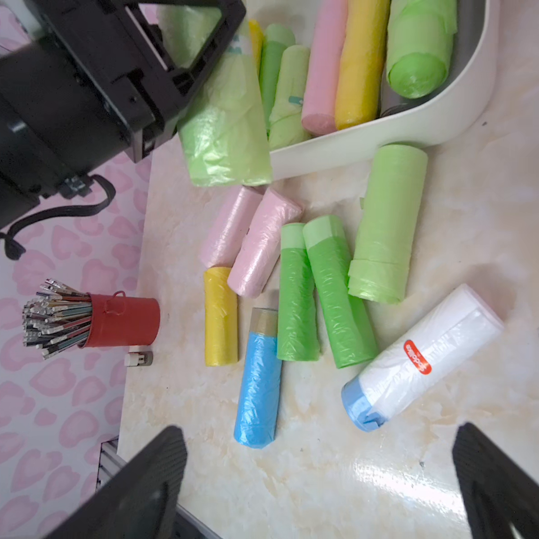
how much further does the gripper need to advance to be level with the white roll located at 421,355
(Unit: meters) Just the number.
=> 0.13
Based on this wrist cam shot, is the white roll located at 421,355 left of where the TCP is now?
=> Nope
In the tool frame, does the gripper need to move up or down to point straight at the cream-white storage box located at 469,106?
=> up
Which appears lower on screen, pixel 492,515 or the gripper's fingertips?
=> Pixel 492,515
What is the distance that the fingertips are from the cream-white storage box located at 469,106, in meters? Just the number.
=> 0.26
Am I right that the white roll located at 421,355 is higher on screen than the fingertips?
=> Yep
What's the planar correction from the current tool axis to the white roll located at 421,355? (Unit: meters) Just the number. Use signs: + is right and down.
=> 0.09, 0.08
